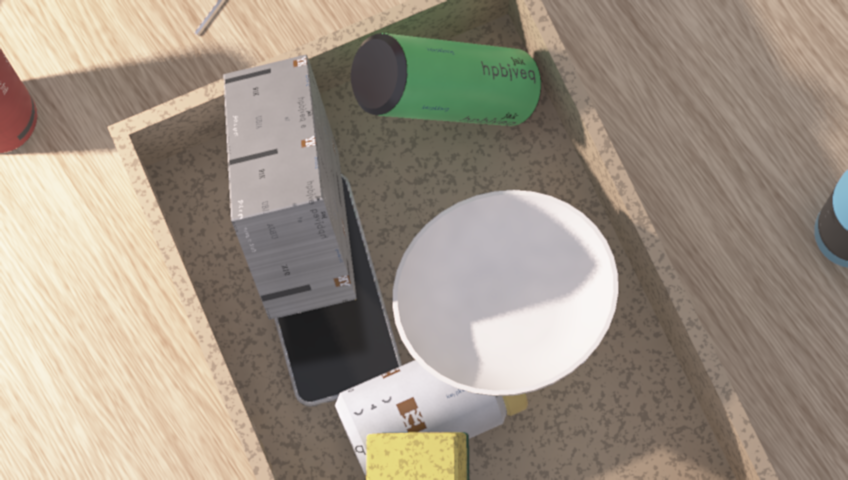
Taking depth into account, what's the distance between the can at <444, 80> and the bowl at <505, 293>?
approx. 0.14 meters
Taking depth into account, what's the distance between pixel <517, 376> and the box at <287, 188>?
approx. 0.19 meters
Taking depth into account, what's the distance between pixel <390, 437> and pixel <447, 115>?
approx. 0.22 meters
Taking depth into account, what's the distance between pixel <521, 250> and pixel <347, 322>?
approx. 0.13 meters
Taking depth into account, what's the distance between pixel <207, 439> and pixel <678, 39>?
approx. 0.43 meters
